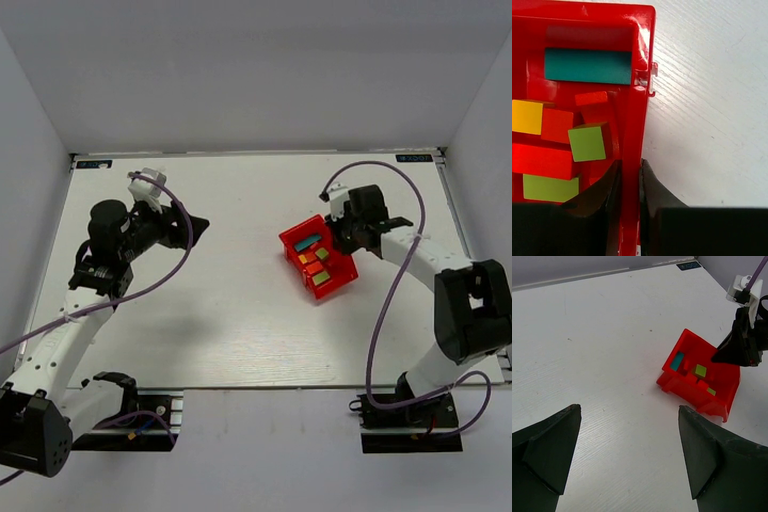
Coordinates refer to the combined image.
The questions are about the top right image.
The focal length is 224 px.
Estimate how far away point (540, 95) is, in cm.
19.0
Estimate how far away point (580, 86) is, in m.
0.189
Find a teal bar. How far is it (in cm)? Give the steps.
Pixel: (588, 65)
Edges: (587, 82), (589, 50)
Size in pixels = sqrt((589 - 587)^2 + (82 - 50)^2) = 32 px
Physical size: about 2.3 cm
Distance from the camera = focal length * physical size / size in pixels = 224 * 2.3 / 32 = 16.1 cm
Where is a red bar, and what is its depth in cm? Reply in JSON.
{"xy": [542, 161], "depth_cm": 17.7}
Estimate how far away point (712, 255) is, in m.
0.030
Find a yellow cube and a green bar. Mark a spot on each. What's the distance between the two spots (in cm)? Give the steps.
Yellow cube: pixel (526, 116), depth: about 17.2 cm
Green bar: pixel (551, 188), depth: about 18.5 cm
Offset in the image plane: about 6.1 cm
Depth offset = 18.5 - 17.2 = 1.3 cm
Straight-line distance = sqrt(offset in the image plane^2 + depth offset^2) = sqrt(6.1^2 + 1.3^2) = 6.2 cm
